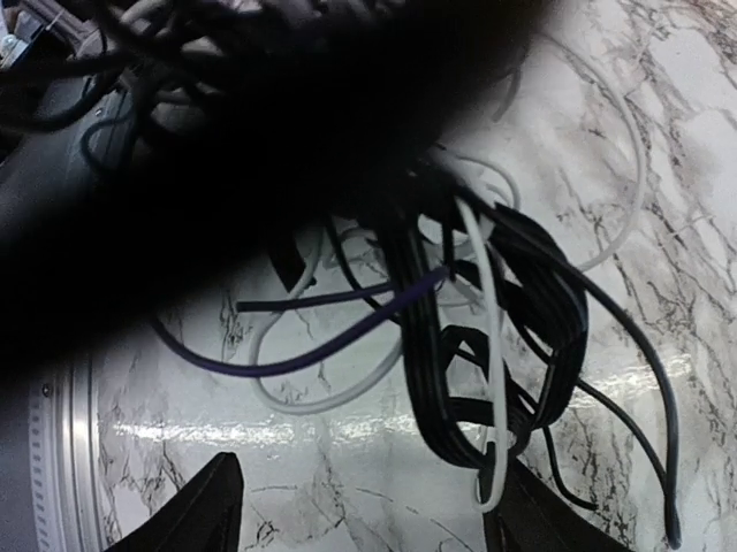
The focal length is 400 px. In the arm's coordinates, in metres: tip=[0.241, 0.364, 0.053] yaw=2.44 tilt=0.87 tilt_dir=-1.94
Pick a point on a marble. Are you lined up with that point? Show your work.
Marble: pixel (347, 477)
Where the gripper would land if lowered vertically: (405, 456)
Offset right in the picture: about -0.023 m
Offset up in the picture: about -0.009 m
Picture right, in the arm's axes = (cos(yaw), sin(yaw)) = (cos(2.44), sin(2.44)) = (-0.764, 0.645)
Picture up, in the arm's axes = (-sin(yaw), cos(yaw)) = (-0.645, -0.764)
Move = offset right * picture right + offset up * picture up = -0.023 * (-0.764, 0.645) + (-0.009) * (-0.645, -0.764) = (0.023, -0.008) m
Target = tip + move = (0.241, 0.364) + (0.023, -0.008) = (0.264, 0.356) m
Length of the move = sqrt(0.023^2 + (-0.008)^2) = 0.024 m
Lined up (within 0.02 m)? 0.024 >= 0.02, so no
